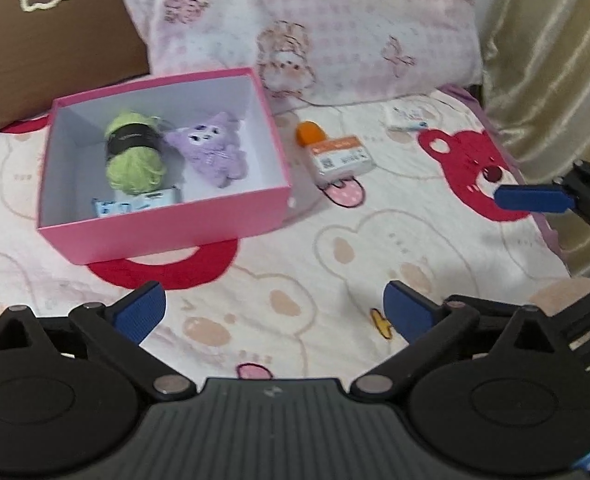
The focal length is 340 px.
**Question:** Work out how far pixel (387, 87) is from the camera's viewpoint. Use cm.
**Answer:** Looks like 57.3 centimeters.

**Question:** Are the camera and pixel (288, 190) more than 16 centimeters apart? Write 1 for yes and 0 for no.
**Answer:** 1

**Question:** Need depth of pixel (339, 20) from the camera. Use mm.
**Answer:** Looks like 475 millimeters.

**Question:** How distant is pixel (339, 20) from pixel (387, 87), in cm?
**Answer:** ~15.8 centimeters

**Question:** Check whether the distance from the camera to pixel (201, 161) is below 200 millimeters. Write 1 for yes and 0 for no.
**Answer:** 0

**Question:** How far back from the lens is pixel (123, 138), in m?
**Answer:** 0.394 meters.

